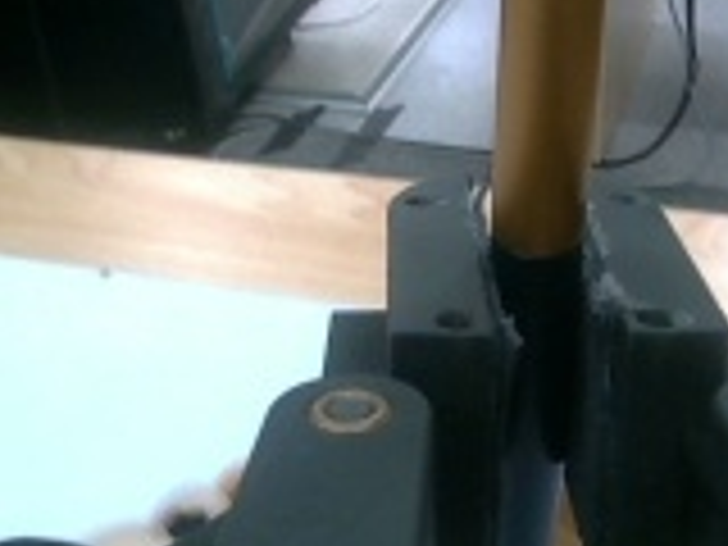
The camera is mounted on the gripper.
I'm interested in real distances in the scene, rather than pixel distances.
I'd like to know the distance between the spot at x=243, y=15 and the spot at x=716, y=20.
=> 95.9 centimeters or so.
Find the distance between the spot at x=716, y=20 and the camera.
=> 197.7 centimeters.
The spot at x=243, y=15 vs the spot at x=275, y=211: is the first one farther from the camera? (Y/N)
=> Y.
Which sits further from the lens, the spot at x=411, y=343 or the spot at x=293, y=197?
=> The spot at x=293, y=197 is farther.
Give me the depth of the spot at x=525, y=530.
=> It's 10.5 centimeters away.
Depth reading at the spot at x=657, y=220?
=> 10.2 centimeters from the camera.
